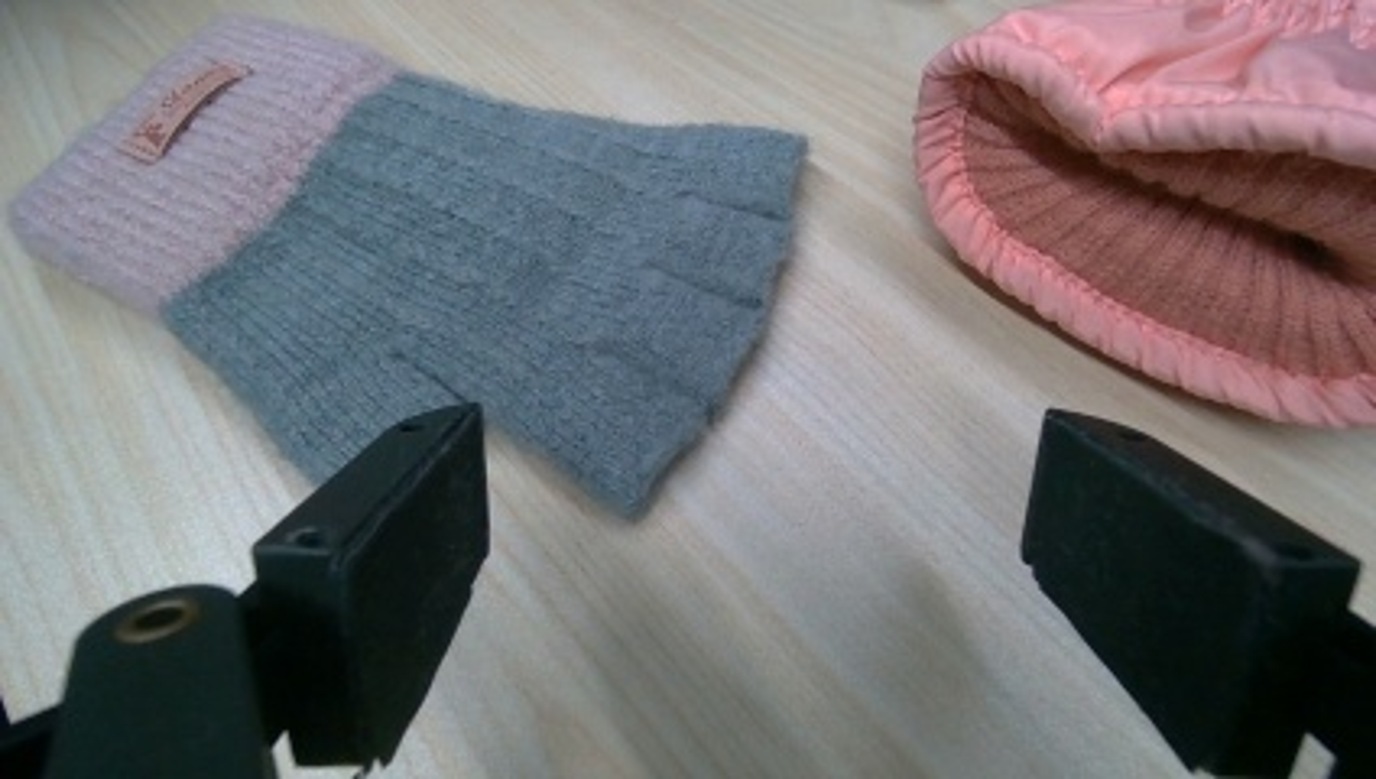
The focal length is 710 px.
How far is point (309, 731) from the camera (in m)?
0.062
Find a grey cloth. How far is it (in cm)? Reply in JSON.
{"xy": [514, 258], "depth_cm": 14.8}
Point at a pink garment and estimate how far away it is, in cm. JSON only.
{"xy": [1143, 144], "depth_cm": 11.2}
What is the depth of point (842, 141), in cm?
17.2
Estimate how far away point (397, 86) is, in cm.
16.9
